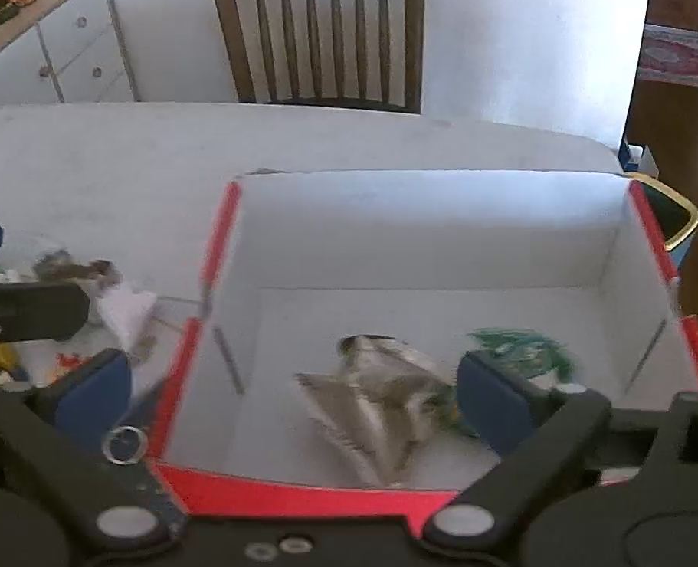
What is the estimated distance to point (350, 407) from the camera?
331mm

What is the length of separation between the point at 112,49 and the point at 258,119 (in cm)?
87.9

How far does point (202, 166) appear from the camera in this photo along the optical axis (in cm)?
57.4

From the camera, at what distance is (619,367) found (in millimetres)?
374

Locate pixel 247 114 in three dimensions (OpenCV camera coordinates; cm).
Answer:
(-11.6, -19.5, 63.4)

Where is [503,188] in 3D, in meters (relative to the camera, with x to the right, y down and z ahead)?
(0.105, -0.062, 0.370)

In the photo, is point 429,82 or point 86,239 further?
point 429,82

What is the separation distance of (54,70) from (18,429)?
1.225 m

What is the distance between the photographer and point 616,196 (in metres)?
0.365

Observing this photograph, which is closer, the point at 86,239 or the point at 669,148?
the point at 86,239

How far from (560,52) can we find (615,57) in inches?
5.56

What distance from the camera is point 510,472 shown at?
7.1 centimetres

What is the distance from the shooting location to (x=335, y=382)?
0.335 m

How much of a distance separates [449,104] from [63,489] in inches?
54.57

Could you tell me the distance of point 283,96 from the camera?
4.222ft

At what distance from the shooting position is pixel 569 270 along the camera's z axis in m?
0.417

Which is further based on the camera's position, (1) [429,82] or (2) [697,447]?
(1) [429,82]
